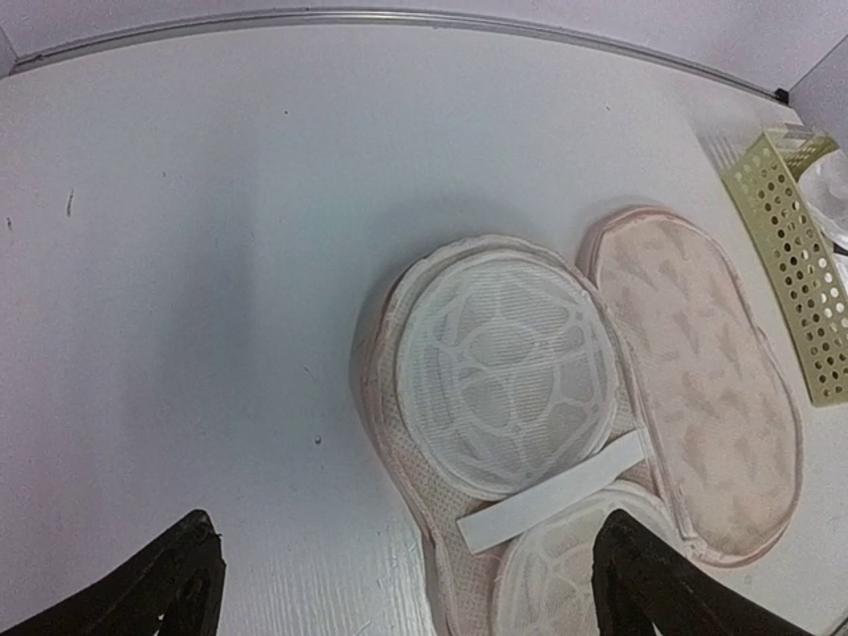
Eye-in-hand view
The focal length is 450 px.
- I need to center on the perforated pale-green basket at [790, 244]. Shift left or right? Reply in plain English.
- The perforated pale-green basket at [790, 244] lies to the gripper's right.
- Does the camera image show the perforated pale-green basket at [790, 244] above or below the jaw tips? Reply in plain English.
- In the camera image, the perforated pale-green basket at [790, 244] is above the jaw tips.
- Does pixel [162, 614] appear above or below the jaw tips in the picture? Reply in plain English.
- Pixel [162, 614] appears below the jaw tips in the picture.
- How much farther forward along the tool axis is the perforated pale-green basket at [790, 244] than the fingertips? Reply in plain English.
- Looking down the gripper's axis, the fingertips are behind the perforated pale-green basket at [790, 244] by 26.1 centimeters.
